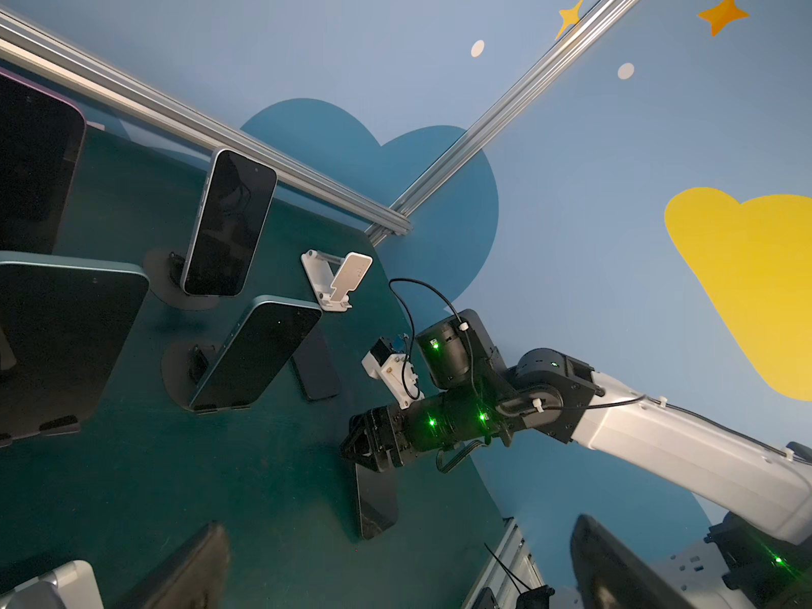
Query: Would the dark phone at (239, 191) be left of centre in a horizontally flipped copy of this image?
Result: No.
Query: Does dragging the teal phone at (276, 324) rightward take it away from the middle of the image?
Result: No.
